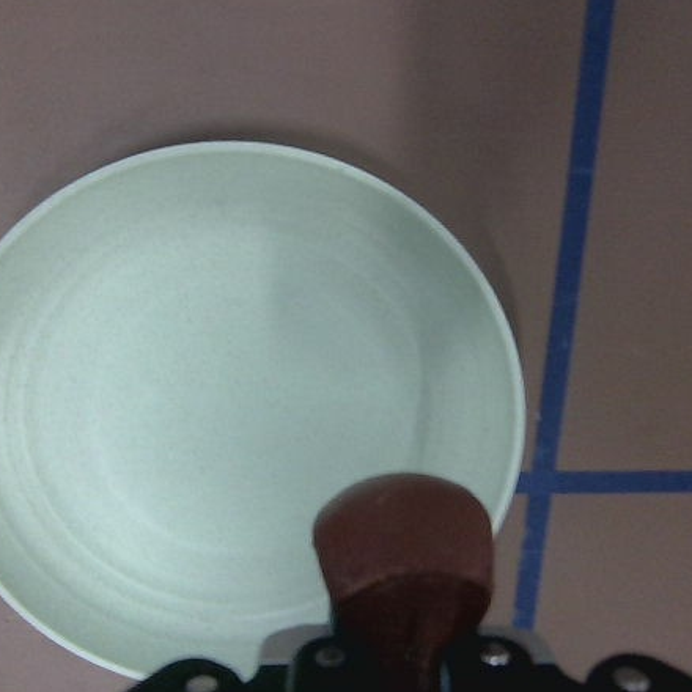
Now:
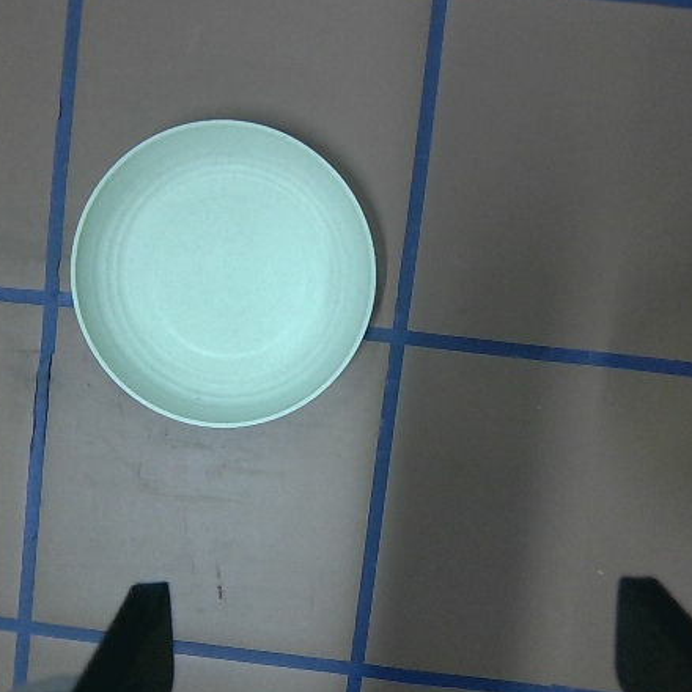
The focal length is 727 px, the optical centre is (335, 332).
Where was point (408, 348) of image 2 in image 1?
[556, 498]
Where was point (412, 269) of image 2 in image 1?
[564, 371]
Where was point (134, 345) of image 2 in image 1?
[81, 558]
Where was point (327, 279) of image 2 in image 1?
[420, 406]
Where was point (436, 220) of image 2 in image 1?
[604, 284]
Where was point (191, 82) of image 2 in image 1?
[122, 55]
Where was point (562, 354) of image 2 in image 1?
out of view
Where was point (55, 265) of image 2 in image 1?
out of view
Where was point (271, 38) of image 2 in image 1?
out of view
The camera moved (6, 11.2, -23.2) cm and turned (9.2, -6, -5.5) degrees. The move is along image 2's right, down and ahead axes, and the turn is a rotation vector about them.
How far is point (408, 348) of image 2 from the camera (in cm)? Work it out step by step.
In image 1: (556, 498)
Lens distortion: small
Corrected for the turn = (556, 498) rotated by (-9.2, 6, 5.5) degrees = (633, 663)
Shift in y = 663 − 348 = 315 px
Pixels from centre = 663 − 332 = 331 px
Depth = (focal length × move down − pixels from centre × move ahead) / shift = (727 × 11.2 − 331 × (-23.2)) / 315 = (8142.4 − (-7679.2)) / 315 = 15821.6 / 315 = 50.2 cm
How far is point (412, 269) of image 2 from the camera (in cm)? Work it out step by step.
In image 1: (564, 371)
Lens distortion: small
Corrected for the turn = (564, 371) rotated by (-9.2, 6, 5.5) degrees = (647, 521)
Shift in y = 521 − 269 = 252 px
Pixels from centre = 521 − 332 = 189 px
Depth = (focal length × move down − pixels from centre × move ahead) / shift = (727 × 11.2 − 189 × (-23.2)) / 252 = (8142.4 − (-4384.8)) / 252 = 12527.2 / 252 = 49.7 cm
